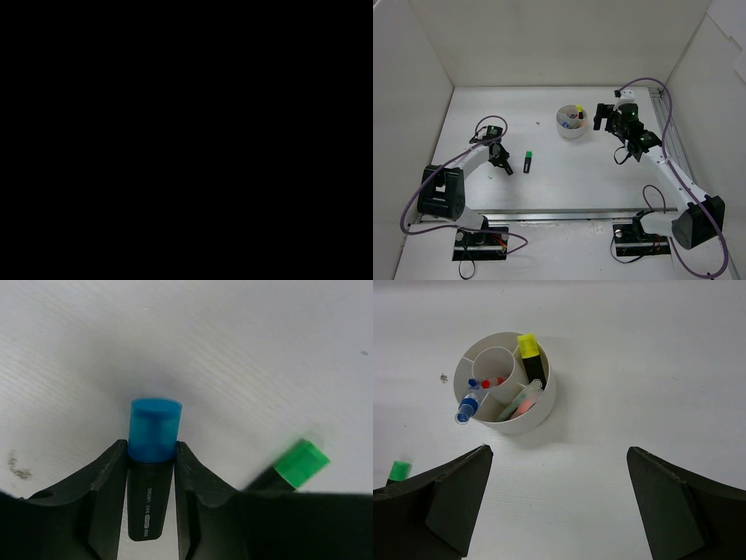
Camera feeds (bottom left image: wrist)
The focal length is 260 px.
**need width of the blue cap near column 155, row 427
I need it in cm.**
about 2.5 centimeters

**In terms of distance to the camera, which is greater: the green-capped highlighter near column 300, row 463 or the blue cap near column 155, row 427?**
the green-capped highlighter

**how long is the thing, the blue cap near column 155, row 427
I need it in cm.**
about 3.5 centimeters

